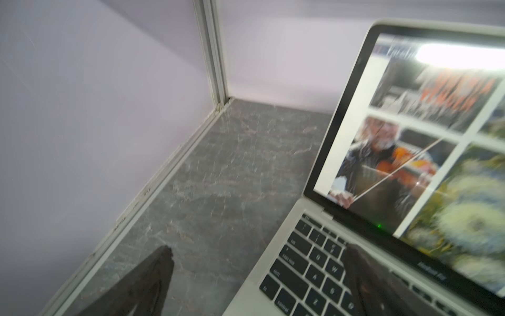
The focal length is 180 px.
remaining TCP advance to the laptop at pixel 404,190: 95 mm
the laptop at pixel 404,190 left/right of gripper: right
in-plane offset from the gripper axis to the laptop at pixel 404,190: right 164 mm and down 31 mm
